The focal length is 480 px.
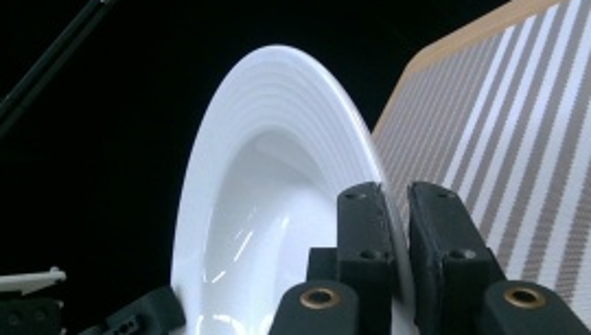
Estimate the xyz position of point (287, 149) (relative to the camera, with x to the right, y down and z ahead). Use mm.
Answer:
(-2, -7, 190)

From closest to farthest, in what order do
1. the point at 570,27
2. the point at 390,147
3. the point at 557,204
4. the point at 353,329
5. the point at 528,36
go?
1. the point at 353,329
2. the point at 557,204
3. the point at 570,27
4. the point at 528,36
5. the point at 390,147

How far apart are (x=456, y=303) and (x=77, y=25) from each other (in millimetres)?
1077

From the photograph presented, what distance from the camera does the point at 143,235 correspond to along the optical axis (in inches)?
43.94

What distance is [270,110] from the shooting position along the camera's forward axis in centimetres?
18.6

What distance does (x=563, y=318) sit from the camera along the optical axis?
0.198 ft

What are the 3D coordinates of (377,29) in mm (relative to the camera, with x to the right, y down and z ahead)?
(214, -355, 1229)

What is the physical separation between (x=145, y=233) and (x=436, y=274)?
1.109 metres

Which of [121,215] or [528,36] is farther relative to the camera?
[121,215]

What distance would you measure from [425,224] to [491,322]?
0.084 feet

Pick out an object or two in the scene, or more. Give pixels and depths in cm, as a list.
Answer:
- plate (268, 204): 22.0 cm

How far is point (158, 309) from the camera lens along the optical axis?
25.2 cm

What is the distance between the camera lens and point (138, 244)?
111.5 cm

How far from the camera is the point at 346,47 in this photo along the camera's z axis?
1.210m

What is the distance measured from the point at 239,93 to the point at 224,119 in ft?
0.066

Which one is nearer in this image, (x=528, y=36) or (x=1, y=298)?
(x=1, y=298)

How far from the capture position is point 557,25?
357 millimetres

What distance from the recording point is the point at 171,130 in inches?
43.56
